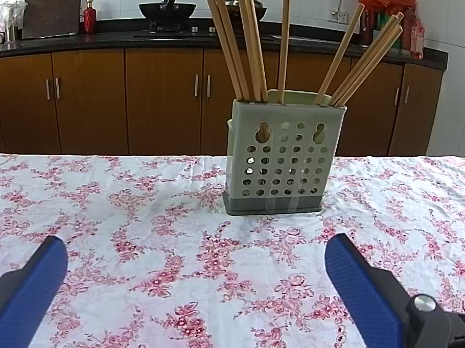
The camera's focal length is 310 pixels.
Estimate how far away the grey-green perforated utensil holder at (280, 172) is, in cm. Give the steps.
True size ~ 15.6 cm
Edges: (280, 213), (289, 91)
Size in the image = sqrt((289 - 280)**2 + (213 - 91)**2) = 122 px
Distance from the camera = focal length * true size / size in the image = 310 * 15.6 / 122 = 39.6 cm
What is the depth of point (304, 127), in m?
0.340
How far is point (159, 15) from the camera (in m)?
1.551
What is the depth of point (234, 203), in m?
0.382
